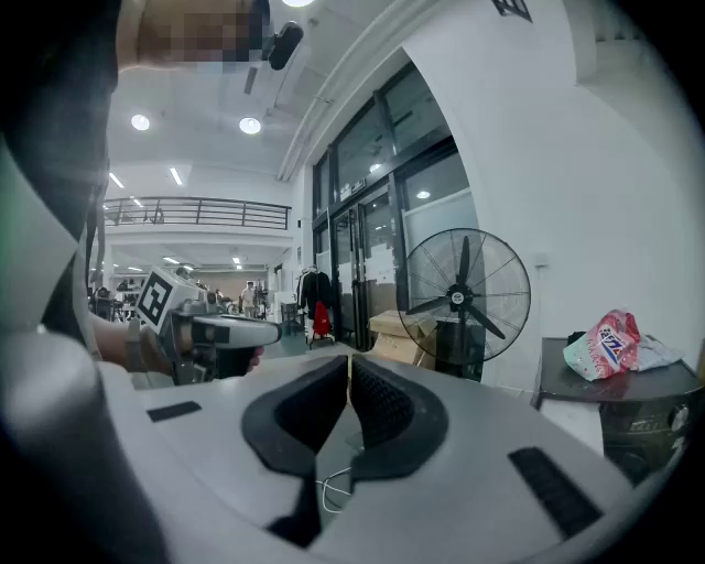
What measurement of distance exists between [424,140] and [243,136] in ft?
13.441

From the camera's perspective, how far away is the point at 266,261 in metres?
5.006

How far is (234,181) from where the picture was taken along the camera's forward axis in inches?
143.17

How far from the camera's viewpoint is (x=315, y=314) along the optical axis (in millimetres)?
2912

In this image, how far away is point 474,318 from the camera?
81.1 centimetres

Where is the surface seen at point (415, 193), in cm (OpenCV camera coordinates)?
(76.8, -101.0, 181.9)

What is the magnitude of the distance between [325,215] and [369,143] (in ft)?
5.417

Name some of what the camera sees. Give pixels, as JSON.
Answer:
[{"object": "machine", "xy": [617, 409]}]

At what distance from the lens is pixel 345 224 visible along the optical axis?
9.637ft

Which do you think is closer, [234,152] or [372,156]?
[372,156]

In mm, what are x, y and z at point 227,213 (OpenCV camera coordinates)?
(-3177, -1623, 3510)

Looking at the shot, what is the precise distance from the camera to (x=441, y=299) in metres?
0.918

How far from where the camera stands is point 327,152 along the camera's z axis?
11.153ft

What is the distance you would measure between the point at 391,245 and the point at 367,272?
0.595m

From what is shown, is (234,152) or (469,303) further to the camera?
(234,152)

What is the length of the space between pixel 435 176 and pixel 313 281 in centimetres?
249.5

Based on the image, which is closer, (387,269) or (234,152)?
(387,269)

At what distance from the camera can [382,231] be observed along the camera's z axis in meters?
2.212
